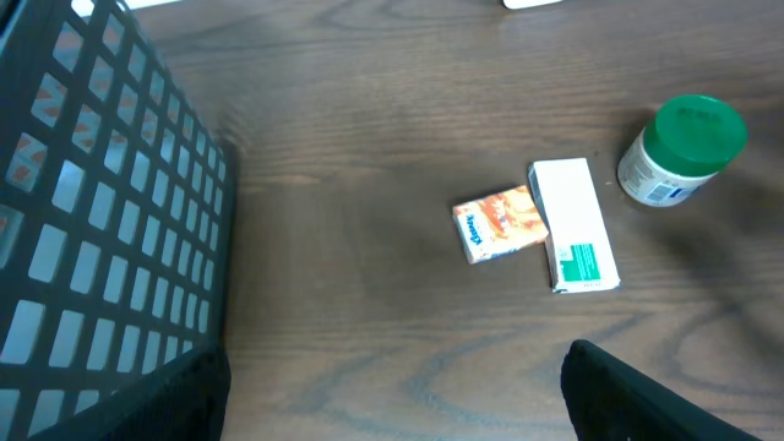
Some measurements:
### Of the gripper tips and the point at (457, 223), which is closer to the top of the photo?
The point at (457, 223) is closer to the top edge than the gripper tips.

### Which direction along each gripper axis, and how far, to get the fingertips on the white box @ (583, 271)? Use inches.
Go 6.4 in right, 4.6 in down and 8.5 in forward.

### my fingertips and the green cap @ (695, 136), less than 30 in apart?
Yes.

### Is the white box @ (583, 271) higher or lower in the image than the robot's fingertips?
In the image, the white box @ (583, 271) appears higher than the robot's fingertips.

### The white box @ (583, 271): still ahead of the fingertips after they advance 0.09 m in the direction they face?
Yes.

